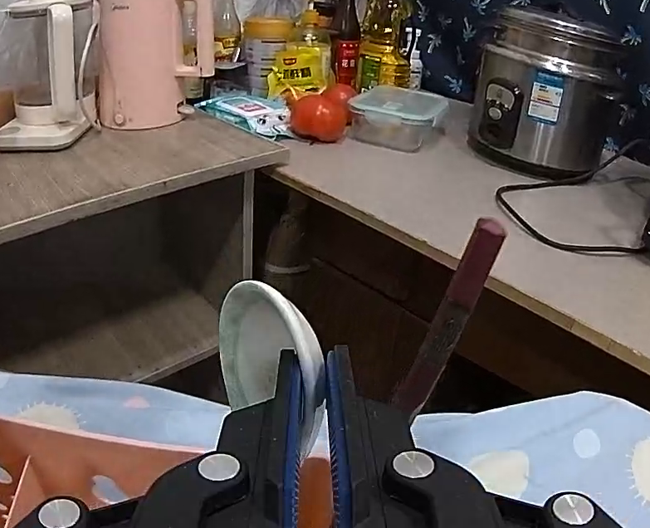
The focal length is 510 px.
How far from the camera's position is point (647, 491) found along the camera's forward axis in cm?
28.5

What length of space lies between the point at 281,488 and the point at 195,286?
956 millimetres

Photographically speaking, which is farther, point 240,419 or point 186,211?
point 186,211

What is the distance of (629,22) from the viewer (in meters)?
0.793

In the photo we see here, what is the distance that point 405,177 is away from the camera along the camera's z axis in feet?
2.414

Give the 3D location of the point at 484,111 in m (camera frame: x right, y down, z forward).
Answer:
(0.261, -0.246, 0.786)

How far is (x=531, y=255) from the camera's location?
22.42 inches

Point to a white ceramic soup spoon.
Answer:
(265, 345)

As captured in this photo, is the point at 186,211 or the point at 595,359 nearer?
the point at 595,359

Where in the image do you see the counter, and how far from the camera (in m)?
(574, 293), 0.507 m

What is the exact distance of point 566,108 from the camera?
2.318 feet

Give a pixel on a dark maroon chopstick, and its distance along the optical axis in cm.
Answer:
(456, 311), 12.5 cm

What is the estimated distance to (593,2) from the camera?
828 mm

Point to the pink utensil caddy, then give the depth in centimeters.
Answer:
(45, 453), 17.8 centimeters

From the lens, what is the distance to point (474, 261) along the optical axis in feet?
0.389

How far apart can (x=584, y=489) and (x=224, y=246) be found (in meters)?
0.690

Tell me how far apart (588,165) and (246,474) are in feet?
2.832

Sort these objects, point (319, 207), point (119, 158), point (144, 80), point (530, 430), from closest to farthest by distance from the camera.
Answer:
point (530, 430) < point (119, 158) < point (144, 80) < point (319, 207)

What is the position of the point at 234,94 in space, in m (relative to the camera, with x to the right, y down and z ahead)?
(-0.170, -0.319, 0.924)

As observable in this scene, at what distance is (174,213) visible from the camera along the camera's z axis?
3.192 ft

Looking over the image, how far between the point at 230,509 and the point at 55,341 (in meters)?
0.886
